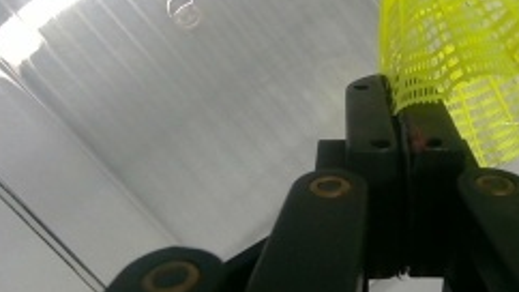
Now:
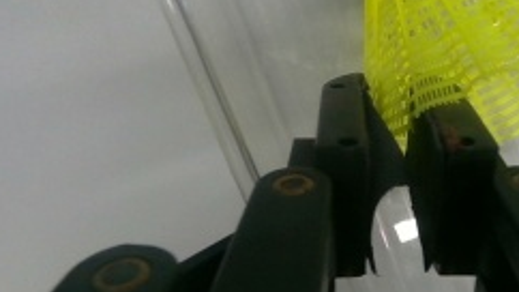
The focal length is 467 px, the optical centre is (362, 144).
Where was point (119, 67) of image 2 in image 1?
out of view
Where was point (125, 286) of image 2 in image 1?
on the gripper
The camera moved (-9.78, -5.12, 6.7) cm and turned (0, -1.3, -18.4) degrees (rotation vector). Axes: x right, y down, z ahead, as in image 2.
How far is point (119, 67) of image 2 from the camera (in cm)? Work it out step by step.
Same point in image 1: out of view, so can't triangulate
Depth ≈ 13.7 cm
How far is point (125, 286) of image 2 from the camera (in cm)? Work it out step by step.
Same point in image 1: it moves with the camera, so can't triangulate
Depth ≈ 5.8 cm
